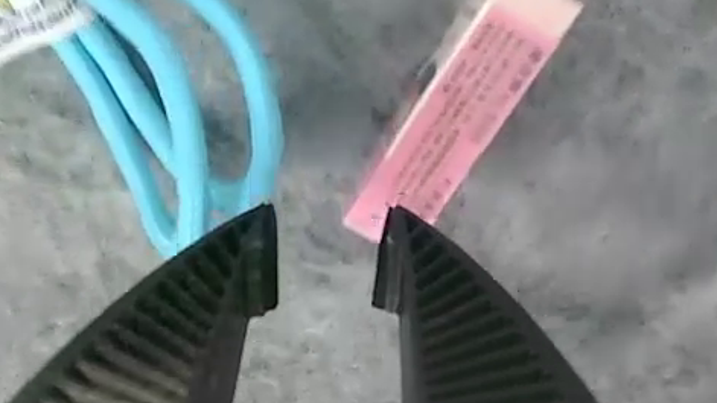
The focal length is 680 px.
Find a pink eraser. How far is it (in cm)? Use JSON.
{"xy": [468, 114], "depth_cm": 13.3}
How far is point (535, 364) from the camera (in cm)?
9.2
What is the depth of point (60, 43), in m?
0.14
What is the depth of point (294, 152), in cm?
14.8
